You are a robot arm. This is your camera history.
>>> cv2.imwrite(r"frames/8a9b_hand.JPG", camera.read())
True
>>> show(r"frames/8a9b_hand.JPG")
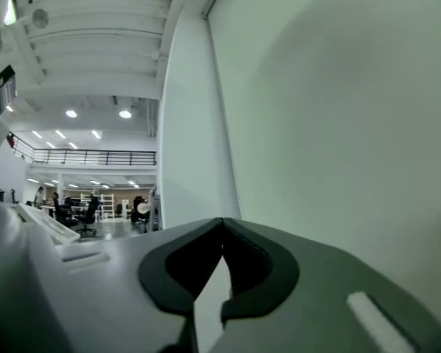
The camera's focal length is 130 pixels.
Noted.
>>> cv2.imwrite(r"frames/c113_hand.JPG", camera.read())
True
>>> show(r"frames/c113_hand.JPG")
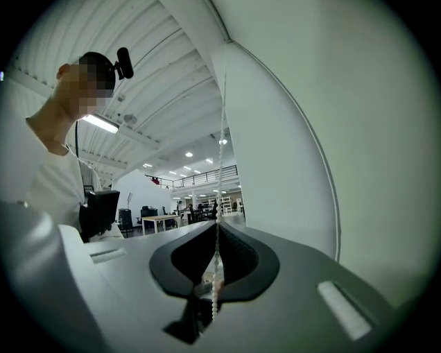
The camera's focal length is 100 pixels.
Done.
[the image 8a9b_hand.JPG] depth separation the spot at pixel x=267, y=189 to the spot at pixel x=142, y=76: 99.8 centimeters.
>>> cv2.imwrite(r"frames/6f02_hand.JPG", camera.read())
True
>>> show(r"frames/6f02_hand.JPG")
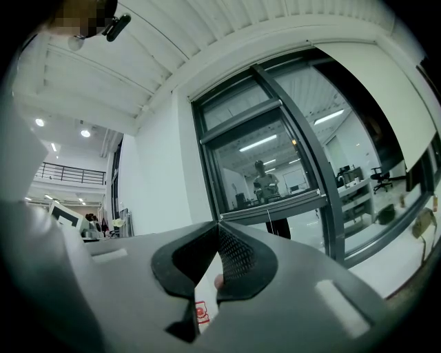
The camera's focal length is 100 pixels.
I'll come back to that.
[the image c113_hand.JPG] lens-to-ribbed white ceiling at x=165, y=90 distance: 105.8 centimeters.
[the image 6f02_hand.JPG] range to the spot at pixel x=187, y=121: 95.4 centimeters.
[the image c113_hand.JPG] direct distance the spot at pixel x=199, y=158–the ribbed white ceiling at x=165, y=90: 283.4 centimeters.
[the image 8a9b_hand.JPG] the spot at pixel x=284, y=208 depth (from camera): 23.1 centimeters.
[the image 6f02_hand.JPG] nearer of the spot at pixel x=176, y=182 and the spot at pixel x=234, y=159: The spot at pixel x=176, y=182.
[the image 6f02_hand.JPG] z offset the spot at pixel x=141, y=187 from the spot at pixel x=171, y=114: 16.4 centimeters.
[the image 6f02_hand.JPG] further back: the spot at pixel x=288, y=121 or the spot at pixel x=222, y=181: The spot at pixel x=222, y=181.
